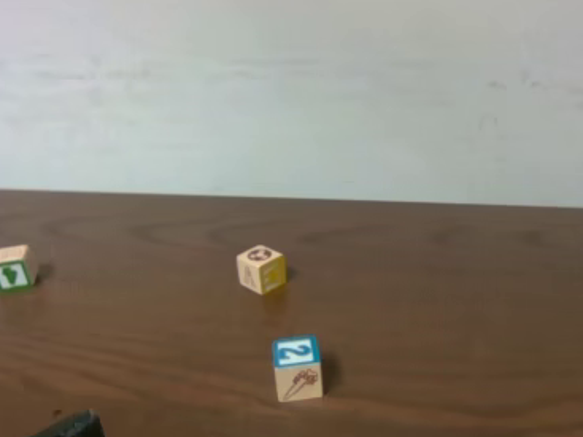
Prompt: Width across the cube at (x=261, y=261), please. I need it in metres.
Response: 0.040

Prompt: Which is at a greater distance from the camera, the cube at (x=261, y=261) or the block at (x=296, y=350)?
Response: cube

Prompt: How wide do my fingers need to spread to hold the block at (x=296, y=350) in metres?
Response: 0.028

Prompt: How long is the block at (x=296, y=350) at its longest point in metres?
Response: 0.040

